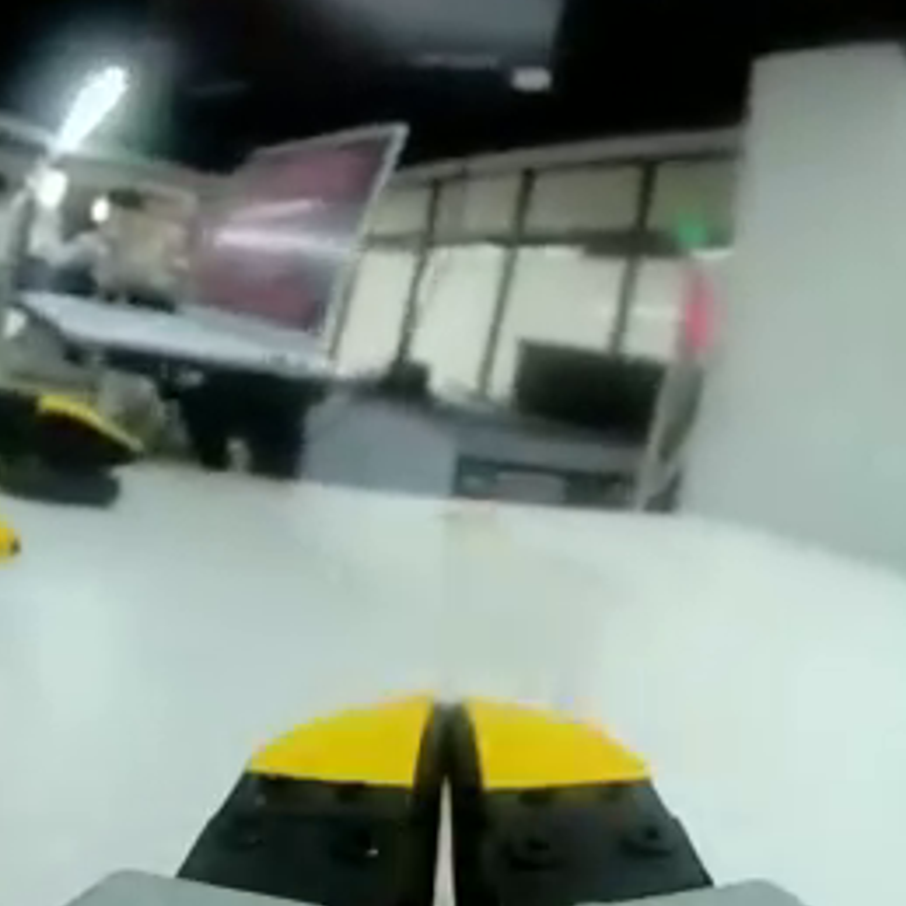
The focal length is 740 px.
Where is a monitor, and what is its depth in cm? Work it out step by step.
Location: (281, 225)
Edge pixels: (247, 320), (316, 137)
Apparent span = √((316 - 247)² + (320 - 137)²) = 196 px
Physical span ≈ 22.7 cm
Distance from the camera = focal length · physical span / apparent span = 740 · 22.7 / 196 = 85.7 cm
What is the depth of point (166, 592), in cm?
36.7
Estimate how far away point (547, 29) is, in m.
0.638
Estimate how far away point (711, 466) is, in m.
2.847
